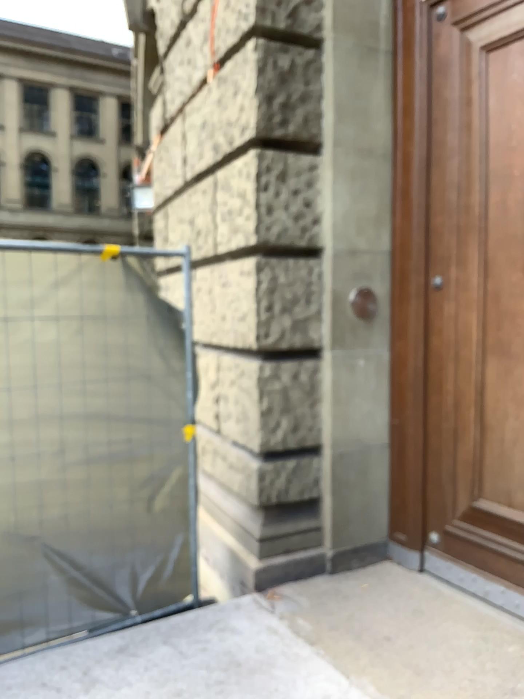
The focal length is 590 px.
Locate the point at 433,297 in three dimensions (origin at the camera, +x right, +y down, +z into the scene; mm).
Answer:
(838, -244, 2910)

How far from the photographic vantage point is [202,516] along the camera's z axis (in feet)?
10.7

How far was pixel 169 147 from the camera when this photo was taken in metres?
4.27

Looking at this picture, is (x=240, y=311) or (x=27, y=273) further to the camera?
(x=240, y=311)

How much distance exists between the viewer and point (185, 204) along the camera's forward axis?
3799 millimetres

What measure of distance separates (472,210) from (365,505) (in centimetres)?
158

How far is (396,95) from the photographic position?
9.92ft

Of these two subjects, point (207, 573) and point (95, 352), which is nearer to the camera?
point (95, 352)

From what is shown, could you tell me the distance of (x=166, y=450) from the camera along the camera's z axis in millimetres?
3090

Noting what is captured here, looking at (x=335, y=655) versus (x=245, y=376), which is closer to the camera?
(x=335, y=655)

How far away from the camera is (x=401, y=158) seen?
3033 mm

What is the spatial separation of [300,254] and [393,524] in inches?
59.4

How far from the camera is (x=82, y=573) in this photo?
2951 millimetres

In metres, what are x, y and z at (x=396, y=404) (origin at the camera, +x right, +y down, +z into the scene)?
(0.70, 0.30, 3.13)

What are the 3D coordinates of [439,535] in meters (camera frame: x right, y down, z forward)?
(0.87, 0.93, 2.93)

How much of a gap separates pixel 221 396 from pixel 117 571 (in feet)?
3.37

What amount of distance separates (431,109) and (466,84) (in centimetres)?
20

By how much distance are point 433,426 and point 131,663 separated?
67.6 inches

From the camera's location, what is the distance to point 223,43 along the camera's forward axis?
10.0 feet

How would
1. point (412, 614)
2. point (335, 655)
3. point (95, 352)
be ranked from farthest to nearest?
point (95, 352), point (412, 614), point (335, 655)

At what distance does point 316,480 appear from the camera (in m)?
3.08

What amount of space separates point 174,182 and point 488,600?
311 cm

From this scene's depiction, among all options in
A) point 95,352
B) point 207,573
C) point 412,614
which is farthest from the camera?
point 207,573
